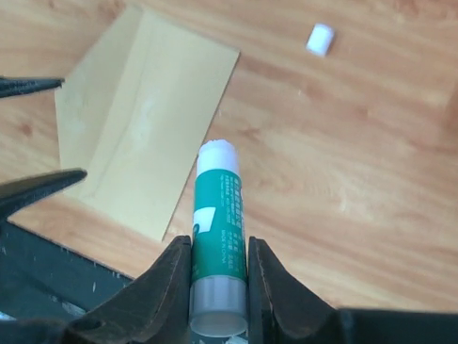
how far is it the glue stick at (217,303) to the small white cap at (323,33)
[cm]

32.5

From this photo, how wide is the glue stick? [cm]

1.7

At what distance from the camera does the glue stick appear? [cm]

11.7

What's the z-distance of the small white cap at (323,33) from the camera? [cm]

37.0

